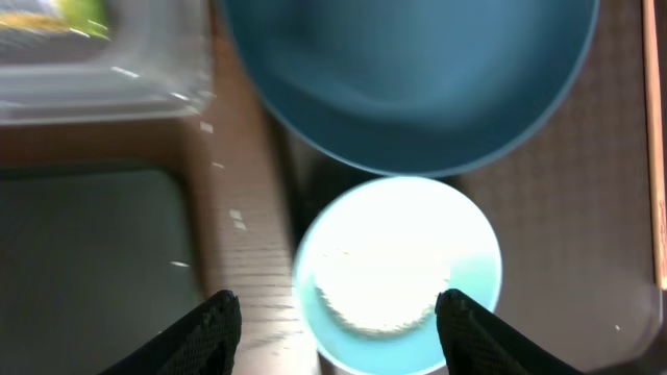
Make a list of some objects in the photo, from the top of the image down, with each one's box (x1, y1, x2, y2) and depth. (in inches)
clear plastic container: [0, 0, 213, 125], 8.0 in
blue bowl: [222, 0, 599, 176], 8.8 in
black tray: [273, 0, 667, 374], 10.0 in
blue bowl: [294, 177, 502, 375], 8.6 in

